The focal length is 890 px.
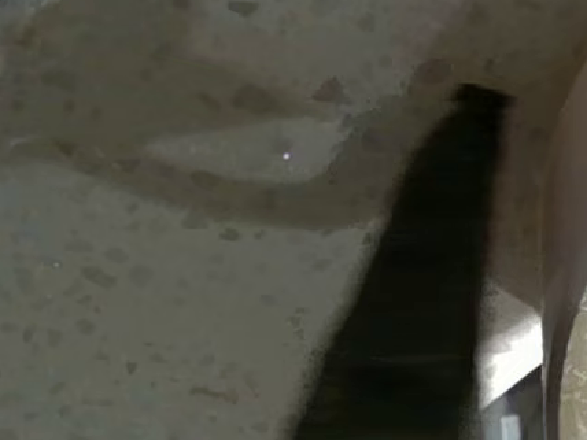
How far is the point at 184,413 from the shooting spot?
0.156 meters

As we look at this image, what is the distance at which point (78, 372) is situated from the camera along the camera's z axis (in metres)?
0.150

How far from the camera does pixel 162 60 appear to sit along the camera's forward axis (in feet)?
0.411

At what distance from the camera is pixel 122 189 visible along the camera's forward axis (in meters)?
0.134

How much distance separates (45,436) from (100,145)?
0.175 ft

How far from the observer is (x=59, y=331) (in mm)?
146

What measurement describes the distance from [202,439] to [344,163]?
5.7 cm

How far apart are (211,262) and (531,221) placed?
5.0 cm

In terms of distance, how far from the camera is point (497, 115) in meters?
0.127

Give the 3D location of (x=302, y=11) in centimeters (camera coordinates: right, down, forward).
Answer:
(0.2, -2.8, 12.3)

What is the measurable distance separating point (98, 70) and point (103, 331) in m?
0.042

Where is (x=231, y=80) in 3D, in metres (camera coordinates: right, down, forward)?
(-0.008, -0.019, 0.127)

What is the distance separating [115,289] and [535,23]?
2.91 inches

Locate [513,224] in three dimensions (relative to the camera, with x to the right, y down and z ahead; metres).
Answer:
(0.035, 0.001, 0.141)

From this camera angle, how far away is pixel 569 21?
0.125 m

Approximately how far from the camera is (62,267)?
0.140 metres

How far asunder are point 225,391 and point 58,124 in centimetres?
5.3

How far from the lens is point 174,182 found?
13.4 centimetres
